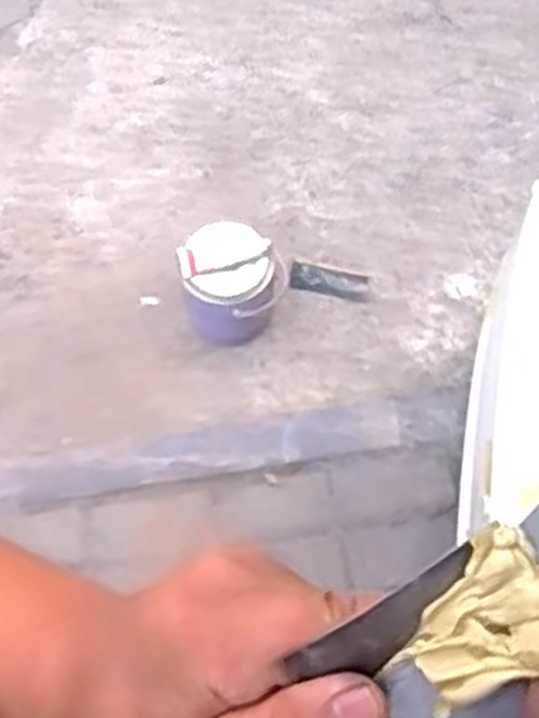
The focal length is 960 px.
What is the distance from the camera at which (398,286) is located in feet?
5.636

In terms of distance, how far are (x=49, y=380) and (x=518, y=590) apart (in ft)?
4.689

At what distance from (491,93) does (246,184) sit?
0.523 meters

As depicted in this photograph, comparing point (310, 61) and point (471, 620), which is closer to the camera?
point (471, 620)

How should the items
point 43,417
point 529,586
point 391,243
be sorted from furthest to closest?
point 391,243
point 43,417
point 529,586

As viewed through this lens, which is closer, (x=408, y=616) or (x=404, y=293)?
(x=408, y=616)

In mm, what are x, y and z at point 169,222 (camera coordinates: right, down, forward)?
(-187, -257, 1775)

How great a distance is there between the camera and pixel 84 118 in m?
1.870

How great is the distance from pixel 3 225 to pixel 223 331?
503 mm

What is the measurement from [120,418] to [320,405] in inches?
12.99

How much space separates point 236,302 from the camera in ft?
5.134

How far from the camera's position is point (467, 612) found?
28.9 centimetres

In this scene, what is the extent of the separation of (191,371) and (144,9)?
85.7 cm

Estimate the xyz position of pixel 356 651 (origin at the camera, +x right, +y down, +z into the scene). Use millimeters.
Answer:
(25, 85, 291)

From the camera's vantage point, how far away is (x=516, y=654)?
0.280m

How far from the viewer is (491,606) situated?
28.7 cm

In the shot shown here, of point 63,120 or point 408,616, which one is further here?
point 63,120

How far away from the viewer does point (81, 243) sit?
1.760 metres

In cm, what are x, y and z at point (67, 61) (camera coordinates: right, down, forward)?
(-41.8, -61.6, 192.8)

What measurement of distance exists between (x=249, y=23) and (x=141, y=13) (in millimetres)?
234

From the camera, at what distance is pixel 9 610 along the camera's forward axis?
13.63 inches

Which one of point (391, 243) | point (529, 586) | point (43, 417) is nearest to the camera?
point (529, 586)

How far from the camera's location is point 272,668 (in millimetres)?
283
